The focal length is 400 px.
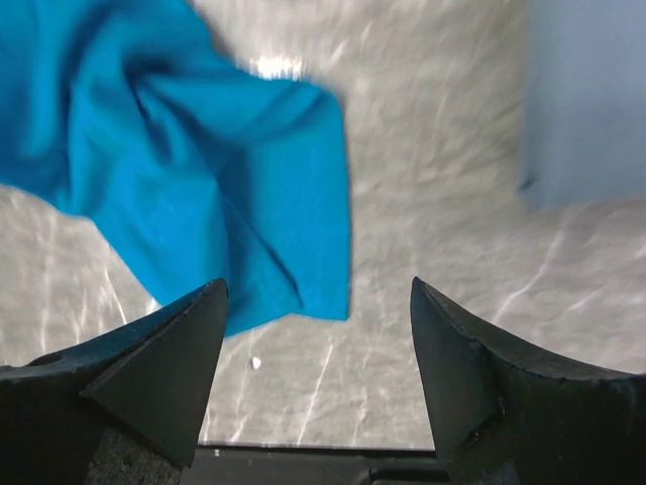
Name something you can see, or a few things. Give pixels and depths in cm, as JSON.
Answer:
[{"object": "slate-blue t-shirt", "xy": [585, 100], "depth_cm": 16.3}]

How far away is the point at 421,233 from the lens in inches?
9.07

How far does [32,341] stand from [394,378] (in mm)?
273

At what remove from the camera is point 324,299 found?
251 millimetres

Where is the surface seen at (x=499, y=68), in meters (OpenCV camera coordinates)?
(0.085, -0.087, 0.198)

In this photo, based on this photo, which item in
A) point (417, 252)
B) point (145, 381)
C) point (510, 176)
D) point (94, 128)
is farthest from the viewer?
point (417, 252)

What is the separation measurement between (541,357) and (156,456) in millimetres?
87

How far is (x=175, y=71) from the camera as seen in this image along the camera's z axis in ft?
0.655

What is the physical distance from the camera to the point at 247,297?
251 mm

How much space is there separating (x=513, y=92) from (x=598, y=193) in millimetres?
65

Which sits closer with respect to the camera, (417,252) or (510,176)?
(510,176)

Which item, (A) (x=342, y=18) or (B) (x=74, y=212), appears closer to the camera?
(A) (x=342, y=18)

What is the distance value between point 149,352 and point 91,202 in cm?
18.7

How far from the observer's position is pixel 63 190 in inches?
9.13

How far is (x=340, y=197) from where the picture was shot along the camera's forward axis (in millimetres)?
229

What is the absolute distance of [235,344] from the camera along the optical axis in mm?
273

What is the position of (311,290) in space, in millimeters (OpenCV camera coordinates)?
(-12, 31, 250)

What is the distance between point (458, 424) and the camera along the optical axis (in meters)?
0.091
